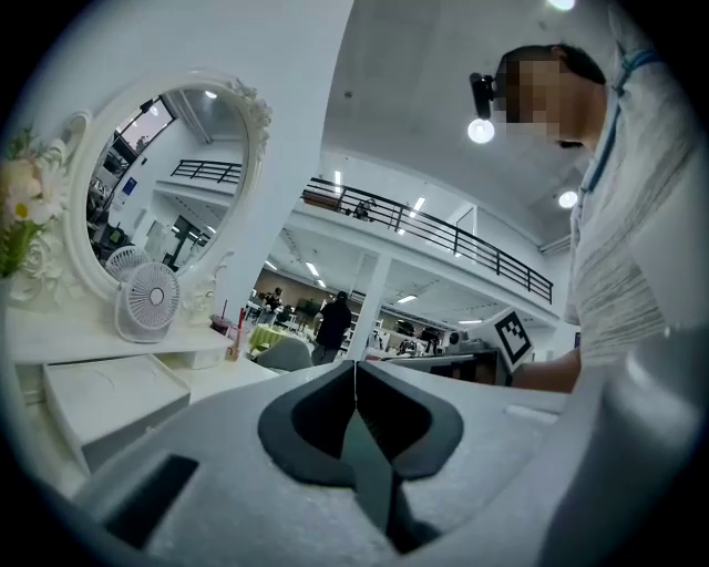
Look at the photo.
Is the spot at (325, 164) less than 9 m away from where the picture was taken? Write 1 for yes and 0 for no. 1
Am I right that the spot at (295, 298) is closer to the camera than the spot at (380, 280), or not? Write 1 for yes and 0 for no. 0
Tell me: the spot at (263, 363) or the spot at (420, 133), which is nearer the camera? the spot at (263, 363)
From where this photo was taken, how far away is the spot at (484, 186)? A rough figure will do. roughly 3.3 m
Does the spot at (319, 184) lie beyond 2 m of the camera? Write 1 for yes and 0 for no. 1
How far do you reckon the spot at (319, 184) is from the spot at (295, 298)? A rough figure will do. roughly 4.0 m
